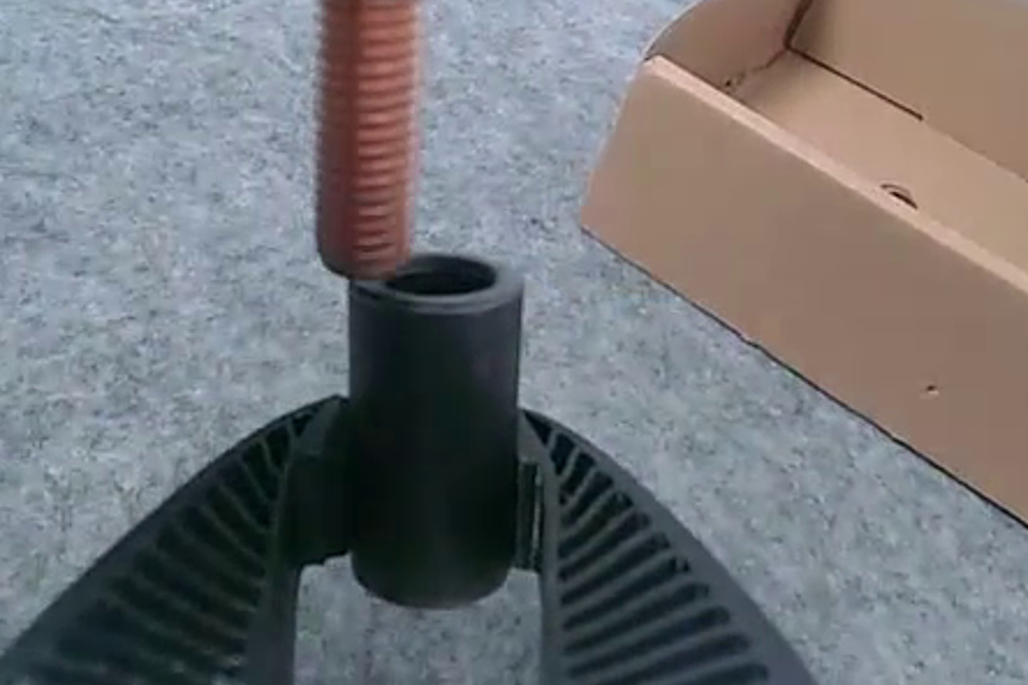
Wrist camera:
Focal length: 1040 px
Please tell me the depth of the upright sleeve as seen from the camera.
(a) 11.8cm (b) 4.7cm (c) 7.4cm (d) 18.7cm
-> a
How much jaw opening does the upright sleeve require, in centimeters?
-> 2.0cm.
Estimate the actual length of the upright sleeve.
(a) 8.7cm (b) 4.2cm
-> b
